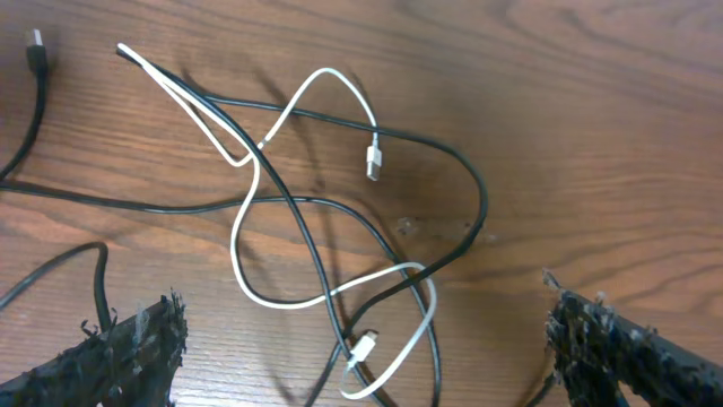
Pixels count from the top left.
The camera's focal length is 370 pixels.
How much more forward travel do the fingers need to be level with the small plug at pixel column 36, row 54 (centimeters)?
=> About 24.4 cm.
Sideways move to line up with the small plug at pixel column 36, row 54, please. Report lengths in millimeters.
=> Left by 263 mm.
